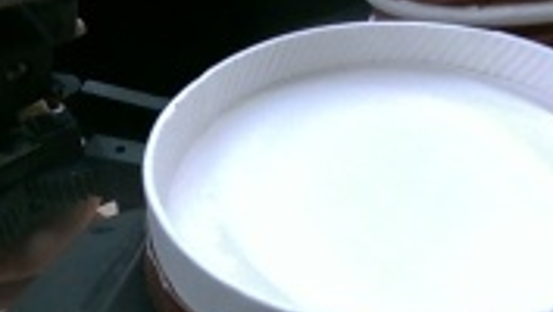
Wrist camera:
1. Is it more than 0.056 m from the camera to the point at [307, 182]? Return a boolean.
true
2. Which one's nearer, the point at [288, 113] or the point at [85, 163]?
the point at [288, 113]
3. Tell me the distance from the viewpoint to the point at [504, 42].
0.097 m
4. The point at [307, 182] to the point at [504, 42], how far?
0.038 m
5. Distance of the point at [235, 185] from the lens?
0.083 m
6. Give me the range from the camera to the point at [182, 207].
0.080 m
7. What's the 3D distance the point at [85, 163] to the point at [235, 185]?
0.150 m
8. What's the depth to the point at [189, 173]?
0.085 m
